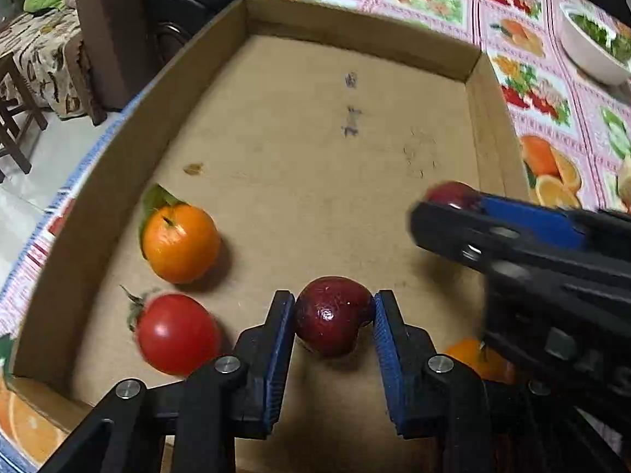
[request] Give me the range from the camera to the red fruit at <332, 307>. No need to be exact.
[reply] 4 in
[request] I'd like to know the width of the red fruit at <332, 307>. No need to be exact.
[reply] 1 in
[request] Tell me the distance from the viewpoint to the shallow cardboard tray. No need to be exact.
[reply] 7 in
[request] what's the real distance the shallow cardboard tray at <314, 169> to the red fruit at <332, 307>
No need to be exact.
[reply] 4 in
